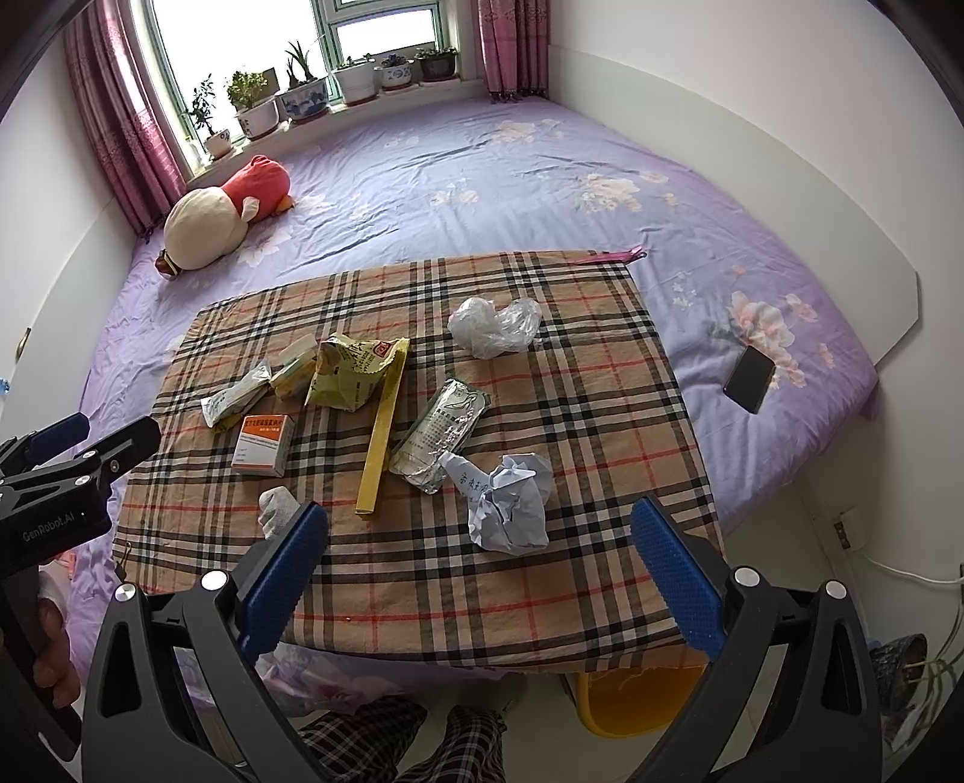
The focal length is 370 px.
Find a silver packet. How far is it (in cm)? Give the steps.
Pixel: (440, 434)
Edge pixels: (408, 482), (467, 385)
Apparent size = √((467 − 408)² + (482 − 385)²) = 114 px
Actual size ≈ 8.7 cm
Distance = focal length × actual size / apparent size = 370 × 8.7 / 114 = 28.2 cm
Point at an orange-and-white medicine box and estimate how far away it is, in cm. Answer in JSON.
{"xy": [264, 444], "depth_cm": 26.5}
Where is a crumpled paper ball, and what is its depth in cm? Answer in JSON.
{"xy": [511, 503], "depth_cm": 20.6}
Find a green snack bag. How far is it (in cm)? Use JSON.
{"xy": [353, 371], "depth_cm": 26.8}
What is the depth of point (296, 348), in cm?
30.2
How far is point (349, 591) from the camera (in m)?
0.216
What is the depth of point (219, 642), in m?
0.047
